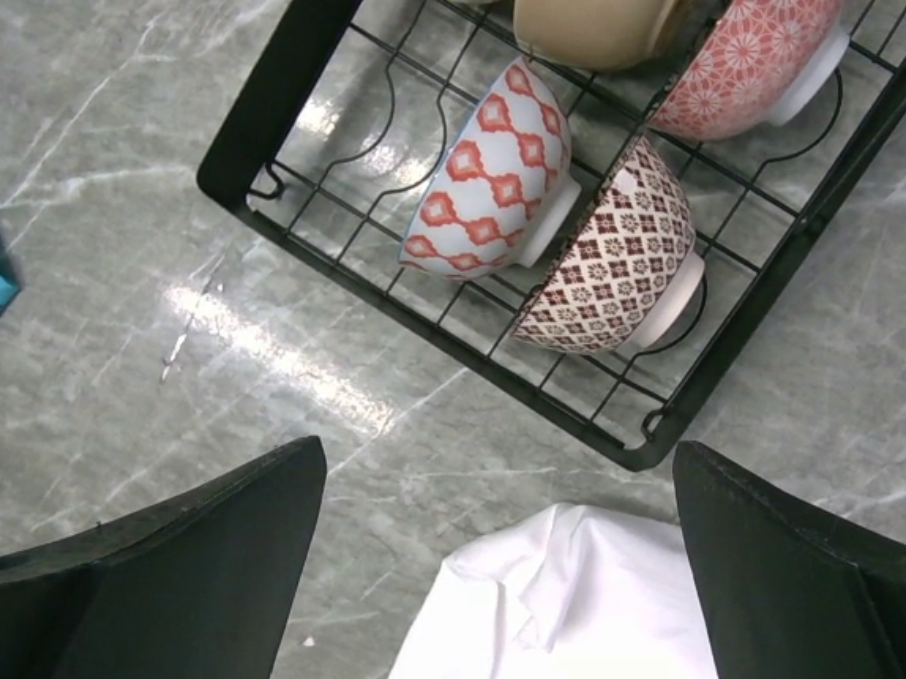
depth at the rack at (742, 338)	31.8cm.
lateral move to align with the rack at (742, 338)	Right 12.0cm.
